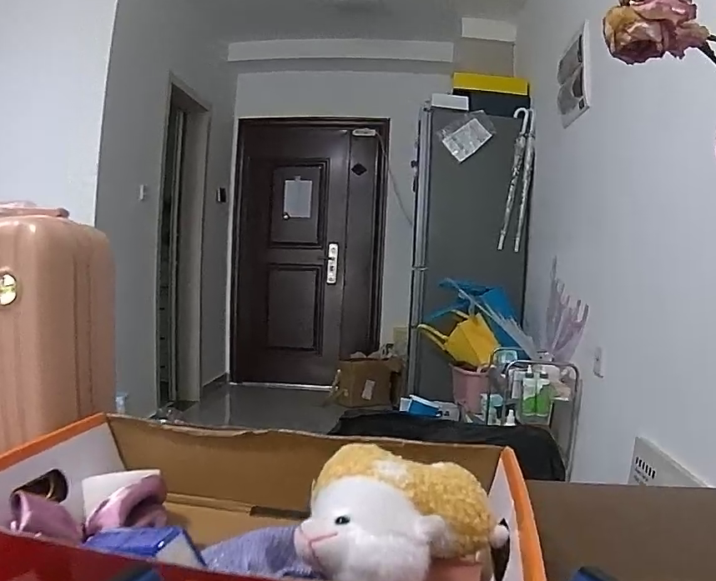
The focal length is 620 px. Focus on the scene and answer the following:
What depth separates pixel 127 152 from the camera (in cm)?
296.6

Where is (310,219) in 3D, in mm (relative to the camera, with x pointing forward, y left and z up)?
(4816, 362, 557)

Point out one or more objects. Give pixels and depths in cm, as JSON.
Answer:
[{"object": "purple satin scrunchie", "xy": [116, 512], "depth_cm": 33.0}, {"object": "lilac towel", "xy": [258, 549], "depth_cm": 29.5}, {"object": "plush toy", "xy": [400, 516], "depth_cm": 26.6}]

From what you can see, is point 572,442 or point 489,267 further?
point 489,267

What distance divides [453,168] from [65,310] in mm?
2699

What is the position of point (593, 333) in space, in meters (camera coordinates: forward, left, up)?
(1.858, -0.739, -0.113)

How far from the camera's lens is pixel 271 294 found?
4838 mm

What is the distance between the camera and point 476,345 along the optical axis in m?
2.594

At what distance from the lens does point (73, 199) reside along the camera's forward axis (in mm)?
2659

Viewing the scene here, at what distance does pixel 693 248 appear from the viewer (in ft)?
3.950

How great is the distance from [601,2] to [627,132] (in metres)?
0.579

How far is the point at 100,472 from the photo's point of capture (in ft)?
1.466

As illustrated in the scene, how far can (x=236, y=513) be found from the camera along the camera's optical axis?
1.486ft

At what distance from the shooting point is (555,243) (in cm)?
245.3

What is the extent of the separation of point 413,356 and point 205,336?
173.8cm

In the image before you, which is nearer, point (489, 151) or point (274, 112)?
point (489, 151)

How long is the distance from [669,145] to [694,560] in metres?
1.209

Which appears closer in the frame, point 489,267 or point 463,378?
point 463,378
